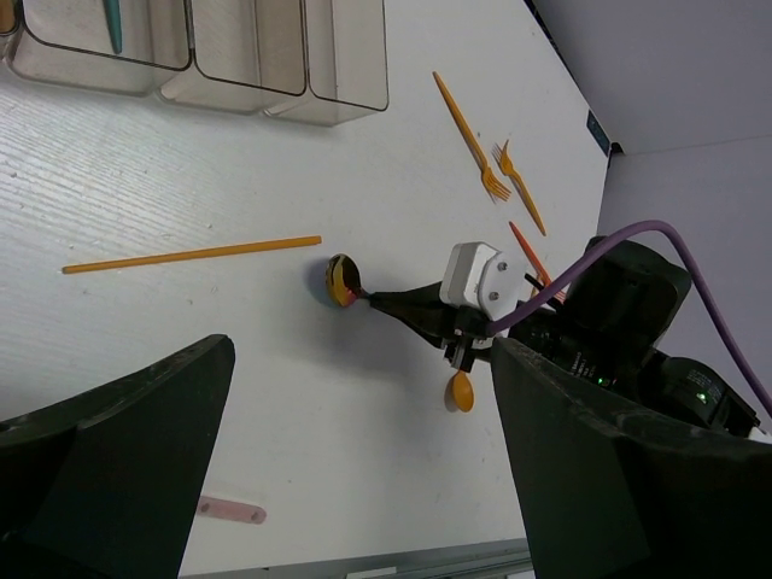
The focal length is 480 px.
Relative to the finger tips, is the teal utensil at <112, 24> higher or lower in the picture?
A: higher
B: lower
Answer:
A: higher
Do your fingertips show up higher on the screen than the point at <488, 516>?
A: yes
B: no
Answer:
A: yes
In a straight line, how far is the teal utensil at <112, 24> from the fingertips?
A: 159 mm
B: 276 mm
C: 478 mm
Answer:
B: 276 mm
